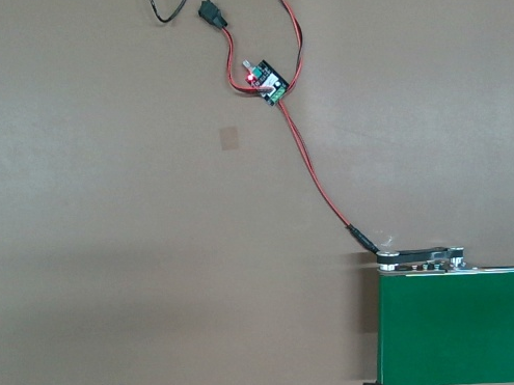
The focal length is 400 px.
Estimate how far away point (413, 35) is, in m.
0.523
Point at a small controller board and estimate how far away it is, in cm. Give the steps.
Position in the image: (262, 76)
Edges: (245, 60), (281, 96)
Size in the image = √((281 − 245)² + (96 − 60)²) = 51 px
Physical size ≈ 6.7 cm
Distance from the camera = focal length × physical size / size in the image = 400 × 6.7 / 51 = 52.5 cm
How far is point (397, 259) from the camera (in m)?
0.499
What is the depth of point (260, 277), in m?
0.563
